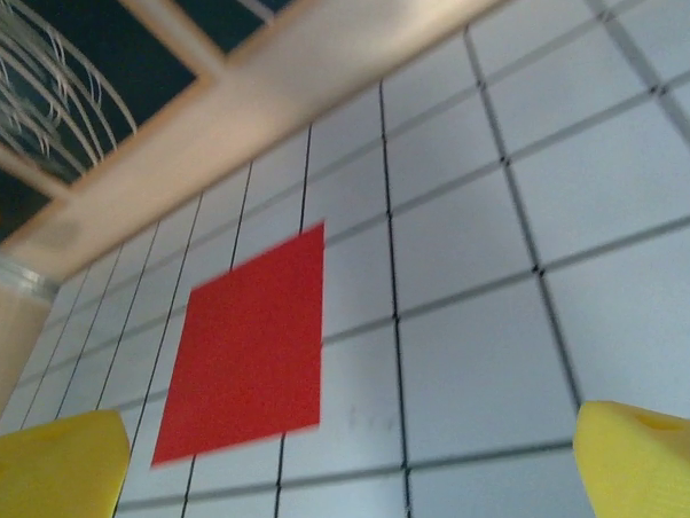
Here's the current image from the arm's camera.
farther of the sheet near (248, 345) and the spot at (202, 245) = the spot at (202, 245)
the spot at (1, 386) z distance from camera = 0.763 metres
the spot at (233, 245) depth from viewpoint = 0.513 metres
